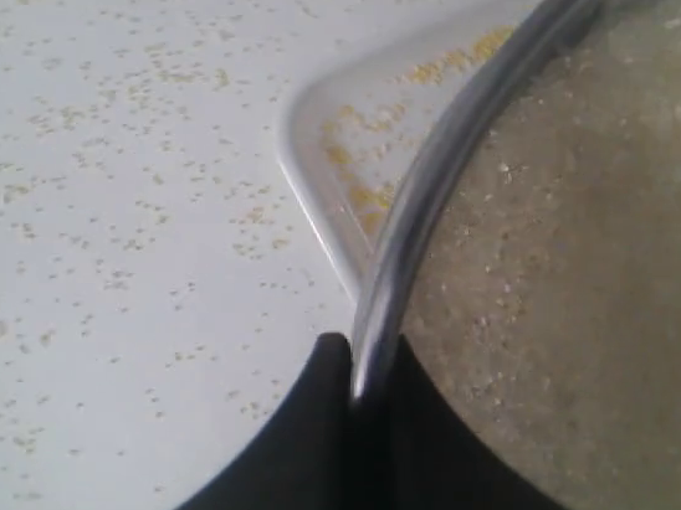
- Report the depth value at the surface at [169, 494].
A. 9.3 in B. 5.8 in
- A.
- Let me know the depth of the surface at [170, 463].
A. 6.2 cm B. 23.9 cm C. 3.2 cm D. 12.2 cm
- B.
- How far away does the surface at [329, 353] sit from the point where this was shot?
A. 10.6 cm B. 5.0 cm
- A.
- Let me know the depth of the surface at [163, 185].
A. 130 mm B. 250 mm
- B.
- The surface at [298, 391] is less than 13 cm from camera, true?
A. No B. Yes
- B.
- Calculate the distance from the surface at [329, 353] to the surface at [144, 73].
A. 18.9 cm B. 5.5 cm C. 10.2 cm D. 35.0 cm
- A.
